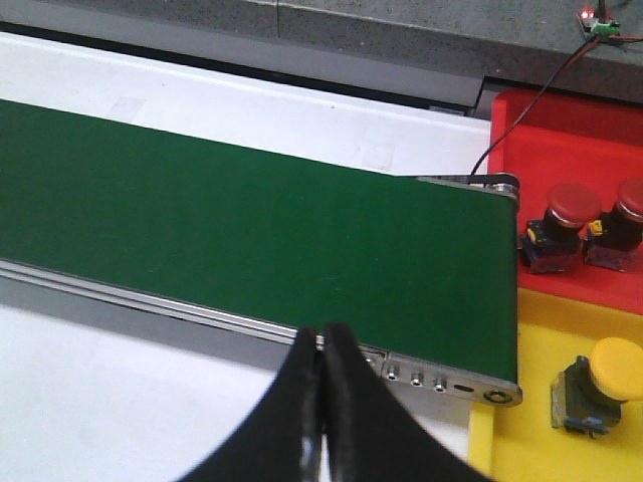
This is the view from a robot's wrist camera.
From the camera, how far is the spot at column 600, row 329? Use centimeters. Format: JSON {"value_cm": 37}
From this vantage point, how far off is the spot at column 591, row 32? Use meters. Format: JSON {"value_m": 0.47}
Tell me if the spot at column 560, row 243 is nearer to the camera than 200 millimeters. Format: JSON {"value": false}
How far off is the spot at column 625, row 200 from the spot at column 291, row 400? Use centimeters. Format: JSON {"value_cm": 37}
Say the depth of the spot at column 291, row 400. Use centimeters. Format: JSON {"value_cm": 8}
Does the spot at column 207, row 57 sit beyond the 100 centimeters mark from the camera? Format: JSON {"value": false}
